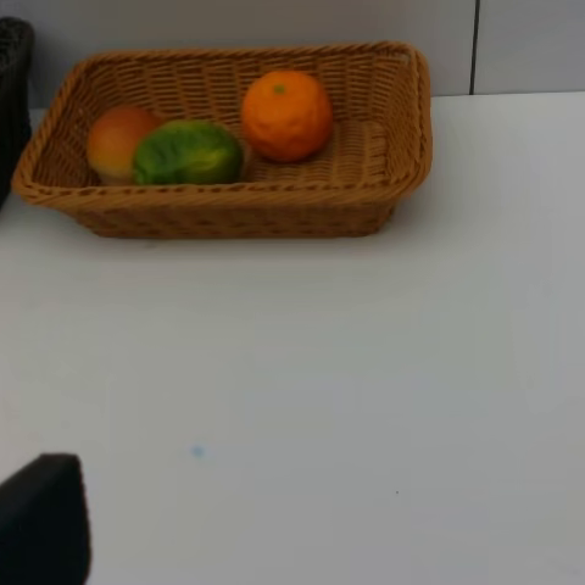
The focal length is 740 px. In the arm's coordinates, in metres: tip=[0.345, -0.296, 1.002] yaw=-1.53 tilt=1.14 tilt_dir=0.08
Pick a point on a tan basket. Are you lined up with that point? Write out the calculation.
Tan basket: at (235, 201)
Spot straight below the gripper: below the picture
Error right in the picture: about -0.075 m
Error up in the picture: about 0.321 m
Picture right, in the arm's axes = (cos(yaw), sin(yaw)) = (cos(-1.53), sin(-1.53)) = (0.041, -0.999)
Picture up, in the arm's axes = (-sin(yaw), cos(yaw)) = (0.999, 0.041)
Move = error right * picture right + error up * picture up = -0.075 * (0.041, -0.999) + 0.321 * (0.999, 0.041) = (0.318, 0.088) m
Goal = tip + move = (0.345, -0.296) + (0.318, 0.088) = (0.663, -0.208) m
Length of the move = sqrt(0.318^2 + 0.088^2) = 0.330 m
Lined up (within 0.02 m)? 0.330 >= 0.02, so no
